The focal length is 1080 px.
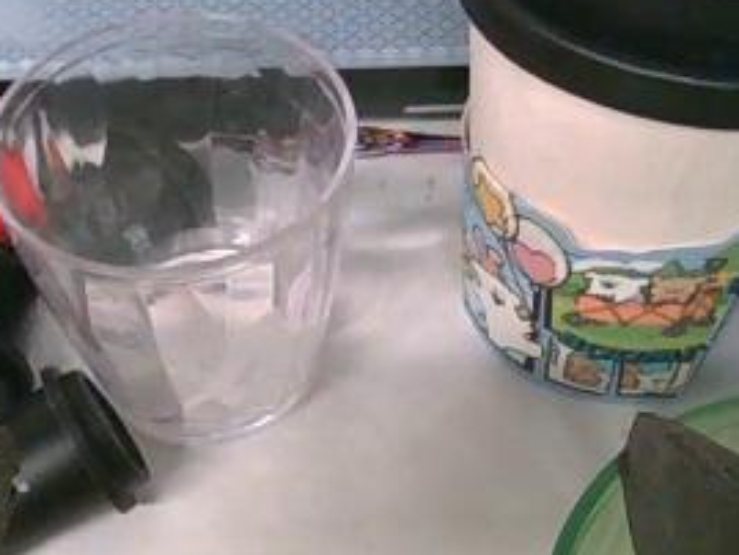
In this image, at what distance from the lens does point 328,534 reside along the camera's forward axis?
0.241 m

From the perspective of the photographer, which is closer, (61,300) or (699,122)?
(699,122)

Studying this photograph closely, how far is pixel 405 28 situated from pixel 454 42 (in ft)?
0.044

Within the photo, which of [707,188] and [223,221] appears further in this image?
[223,221]

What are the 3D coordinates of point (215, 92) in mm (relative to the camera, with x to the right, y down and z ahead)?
(-35, -42, 248)

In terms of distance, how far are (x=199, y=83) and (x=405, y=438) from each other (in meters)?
0.095

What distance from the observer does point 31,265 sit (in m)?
0.203

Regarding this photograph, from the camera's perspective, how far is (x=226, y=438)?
25.3 cm

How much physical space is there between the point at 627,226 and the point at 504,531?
7.7cm

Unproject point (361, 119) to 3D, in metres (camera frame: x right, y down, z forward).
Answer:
(-0.003, -0.042, 0.290)

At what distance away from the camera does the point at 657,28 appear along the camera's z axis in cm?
17.4

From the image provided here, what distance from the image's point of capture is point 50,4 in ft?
0.926

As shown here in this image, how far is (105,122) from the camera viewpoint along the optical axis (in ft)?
0.800

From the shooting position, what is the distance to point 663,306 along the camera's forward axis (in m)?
0.228

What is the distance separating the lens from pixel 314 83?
22.9cm

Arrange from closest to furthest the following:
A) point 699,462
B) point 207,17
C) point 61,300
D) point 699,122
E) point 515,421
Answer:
point 699,462, point 699,122, point 61,300, point 207,17, point 515,421

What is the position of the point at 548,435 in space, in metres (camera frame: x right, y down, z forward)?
(0.042, 0.038, 0.258)

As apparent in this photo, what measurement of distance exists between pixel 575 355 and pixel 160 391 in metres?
0.095

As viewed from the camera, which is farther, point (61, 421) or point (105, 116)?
point (105, 116)

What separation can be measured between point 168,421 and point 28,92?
0.257 feet

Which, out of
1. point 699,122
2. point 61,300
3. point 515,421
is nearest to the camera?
point 699,122

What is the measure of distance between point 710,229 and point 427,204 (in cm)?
11.0

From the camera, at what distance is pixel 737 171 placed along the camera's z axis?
19.1 cm
